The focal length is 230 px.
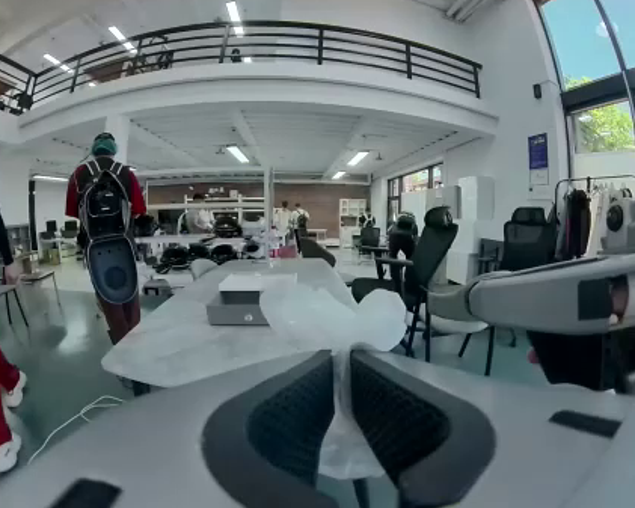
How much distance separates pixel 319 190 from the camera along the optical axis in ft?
17.419

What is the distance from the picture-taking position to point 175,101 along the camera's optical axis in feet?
7.277

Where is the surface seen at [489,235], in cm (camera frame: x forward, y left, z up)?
(291.4, -261.9, 25.2)

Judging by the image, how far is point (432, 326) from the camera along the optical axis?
1.130 meters

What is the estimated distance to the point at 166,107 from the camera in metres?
2.264

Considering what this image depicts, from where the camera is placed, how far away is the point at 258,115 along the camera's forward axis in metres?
3.190

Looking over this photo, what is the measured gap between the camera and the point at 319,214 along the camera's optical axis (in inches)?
214.26

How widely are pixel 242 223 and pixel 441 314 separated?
2.338 m

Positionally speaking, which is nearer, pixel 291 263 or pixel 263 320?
pixel 263 320

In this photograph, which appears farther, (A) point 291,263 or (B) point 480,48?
(B) point 480,48

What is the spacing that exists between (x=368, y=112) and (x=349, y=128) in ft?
3.926

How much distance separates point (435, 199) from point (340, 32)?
3.131 m

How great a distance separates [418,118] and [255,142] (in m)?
3.134

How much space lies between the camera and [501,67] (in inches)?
81.66

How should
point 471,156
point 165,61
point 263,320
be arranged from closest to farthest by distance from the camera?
point 263,320 < point 165,61 < point 471,156

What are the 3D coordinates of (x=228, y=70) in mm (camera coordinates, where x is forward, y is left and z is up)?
(2117, 1083, 2112)

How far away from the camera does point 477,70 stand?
250.9 centimetres

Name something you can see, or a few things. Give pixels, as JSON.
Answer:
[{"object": "box", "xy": [240, 300]}]
